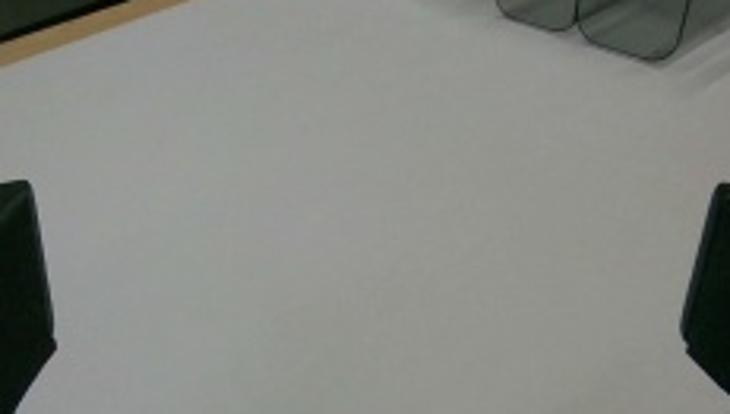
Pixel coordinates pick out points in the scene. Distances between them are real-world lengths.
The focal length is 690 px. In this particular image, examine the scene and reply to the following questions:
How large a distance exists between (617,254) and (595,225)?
18 millimetres

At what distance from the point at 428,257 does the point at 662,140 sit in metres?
0.132

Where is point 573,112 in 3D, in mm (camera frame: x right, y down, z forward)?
(102, -46, 349)

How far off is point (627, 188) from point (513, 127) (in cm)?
6.7

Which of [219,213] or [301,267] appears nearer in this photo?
[301,267]

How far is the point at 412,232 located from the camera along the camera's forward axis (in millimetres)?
280

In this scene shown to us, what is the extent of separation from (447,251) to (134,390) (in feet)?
0.415

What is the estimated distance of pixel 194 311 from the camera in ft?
0.821

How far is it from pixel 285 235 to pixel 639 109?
18.8cm

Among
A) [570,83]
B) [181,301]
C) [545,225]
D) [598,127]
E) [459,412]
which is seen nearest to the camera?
[459,412]

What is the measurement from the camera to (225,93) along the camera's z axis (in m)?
0.397

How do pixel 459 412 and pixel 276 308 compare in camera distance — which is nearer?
pixel 459 412

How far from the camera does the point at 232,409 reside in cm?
21.2

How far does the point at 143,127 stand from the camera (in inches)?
14.50

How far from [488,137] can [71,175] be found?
20.7 cm

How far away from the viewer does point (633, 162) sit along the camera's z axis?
0.309 m

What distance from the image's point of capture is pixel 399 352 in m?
0.229

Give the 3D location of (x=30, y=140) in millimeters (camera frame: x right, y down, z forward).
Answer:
(-186, -37, 367)

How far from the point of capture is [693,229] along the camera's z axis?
0.890ft

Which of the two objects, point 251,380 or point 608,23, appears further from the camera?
point 608,23

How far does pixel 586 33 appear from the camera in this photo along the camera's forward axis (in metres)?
0.404

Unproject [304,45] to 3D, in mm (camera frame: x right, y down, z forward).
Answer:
(-39, -103, 445)

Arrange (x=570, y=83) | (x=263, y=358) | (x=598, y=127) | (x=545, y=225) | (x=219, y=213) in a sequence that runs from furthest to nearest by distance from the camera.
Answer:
(x=570, y=83), (x=598, y=127), (x=219, y=213), (x=545, y=225), (x=263, y=358)
